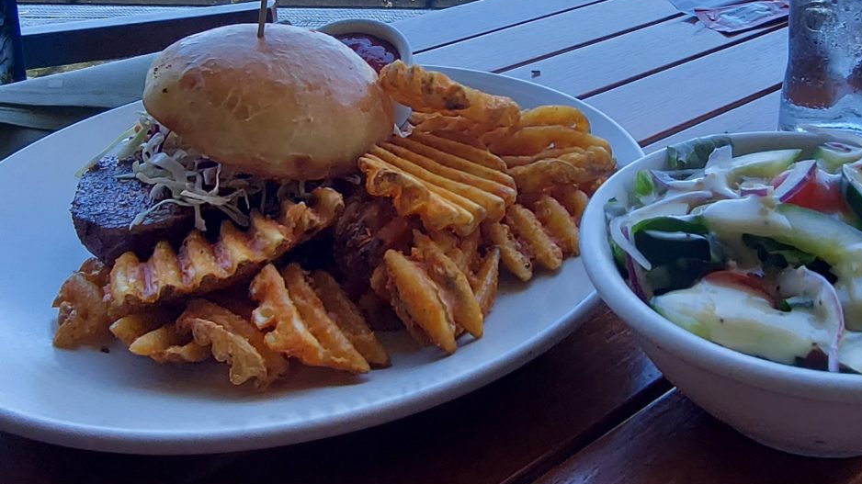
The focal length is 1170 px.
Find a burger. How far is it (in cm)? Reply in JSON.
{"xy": [233, 139], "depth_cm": 40.6}
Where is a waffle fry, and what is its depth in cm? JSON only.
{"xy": [217, 253], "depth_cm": 37.2}
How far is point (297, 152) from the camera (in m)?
0.410
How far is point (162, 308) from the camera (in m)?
0.363
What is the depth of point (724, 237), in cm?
31.7
